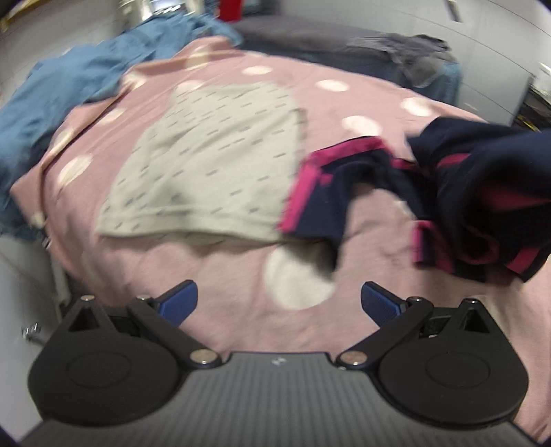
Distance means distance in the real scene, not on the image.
So how far is point [147, 319] from point [210, 156]? Roughly 7.7 inches.
point [368, 121] vs the pink spotted bedspread at [214, 309], which is further away Point [368, 121].
How far away does point [235, 221] sit from the point where this was shot? Roughly 8.8 inches.
